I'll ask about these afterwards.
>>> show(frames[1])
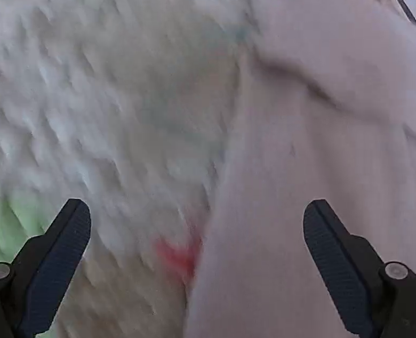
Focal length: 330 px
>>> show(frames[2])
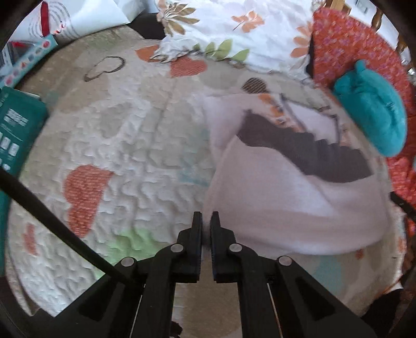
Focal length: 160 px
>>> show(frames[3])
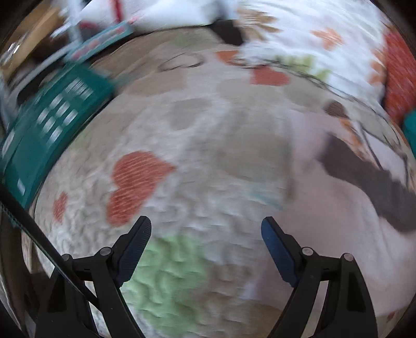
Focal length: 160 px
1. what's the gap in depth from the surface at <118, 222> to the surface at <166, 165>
It's 3.1 cm deeper.
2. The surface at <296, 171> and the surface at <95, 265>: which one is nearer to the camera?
The surface at <95, 265> is closer to the camera.
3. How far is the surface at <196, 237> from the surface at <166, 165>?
Roughly 8.3 cm.
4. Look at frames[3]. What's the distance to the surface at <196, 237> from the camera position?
It's 13.0 cm away.
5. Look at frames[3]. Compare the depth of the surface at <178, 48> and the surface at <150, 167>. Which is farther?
I think the surface at <178, 48>.
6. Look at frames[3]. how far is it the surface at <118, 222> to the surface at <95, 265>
I get 9.2 cm.
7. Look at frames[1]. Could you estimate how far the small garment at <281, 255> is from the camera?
It's roughly 15.7 cm from the lens.
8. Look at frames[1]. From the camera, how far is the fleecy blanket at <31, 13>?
The camera is 15.9 cm from the fleecy blanket at <31, 13>.
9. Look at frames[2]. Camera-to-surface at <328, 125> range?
27.2 cm or so.
